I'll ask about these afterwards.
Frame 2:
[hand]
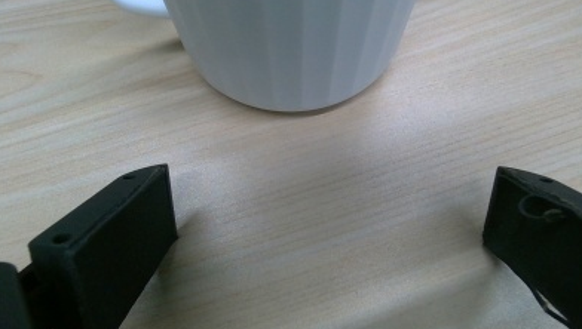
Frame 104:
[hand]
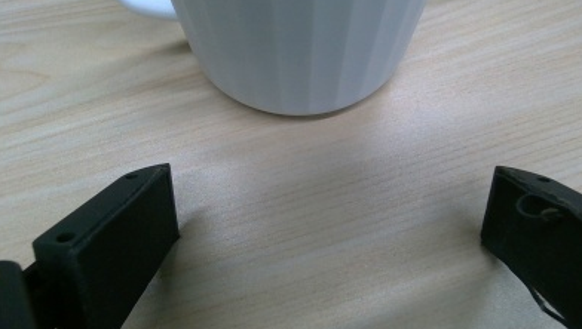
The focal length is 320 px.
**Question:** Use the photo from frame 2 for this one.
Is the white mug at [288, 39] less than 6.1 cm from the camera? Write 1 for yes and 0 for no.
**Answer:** 0

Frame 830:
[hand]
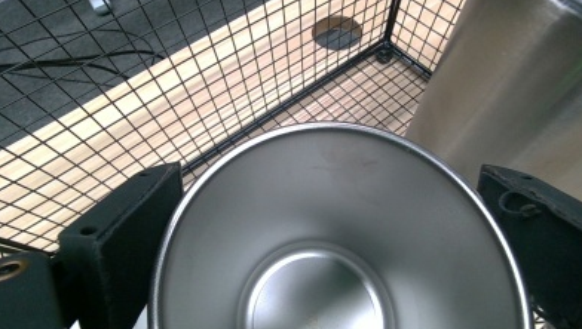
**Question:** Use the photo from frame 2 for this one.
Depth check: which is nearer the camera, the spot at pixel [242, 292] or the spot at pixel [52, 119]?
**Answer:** the spot at pixel [242, 292]

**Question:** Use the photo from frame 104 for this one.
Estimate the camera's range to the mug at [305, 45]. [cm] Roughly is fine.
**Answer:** approx. 8 cm

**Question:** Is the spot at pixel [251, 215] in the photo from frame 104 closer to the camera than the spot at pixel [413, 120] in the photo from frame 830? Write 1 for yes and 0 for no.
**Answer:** 1

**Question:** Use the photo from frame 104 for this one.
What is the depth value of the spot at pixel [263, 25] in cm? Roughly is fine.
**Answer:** approx. 8 cm

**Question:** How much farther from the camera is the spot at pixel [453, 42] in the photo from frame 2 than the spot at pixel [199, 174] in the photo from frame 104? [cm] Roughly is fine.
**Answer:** 2 cm

